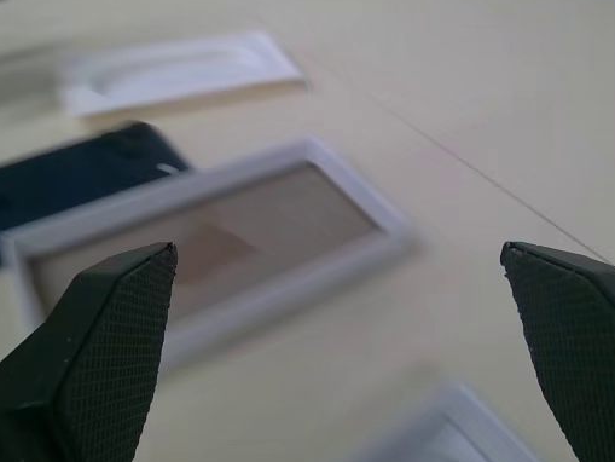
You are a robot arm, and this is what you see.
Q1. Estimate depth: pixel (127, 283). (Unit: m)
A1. It's roughly 0.076 metres from the lens.

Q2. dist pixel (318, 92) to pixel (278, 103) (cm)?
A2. I get 3.4 centimetres.

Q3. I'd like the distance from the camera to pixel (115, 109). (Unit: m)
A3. It's roughly 0.332 metres from the lens.

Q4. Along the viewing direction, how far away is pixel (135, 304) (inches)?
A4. Maybe 3.1 inches.

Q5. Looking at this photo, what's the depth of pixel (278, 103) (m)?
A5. 0.345 metres.

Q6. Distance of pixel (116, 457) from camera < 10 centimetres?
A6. yep

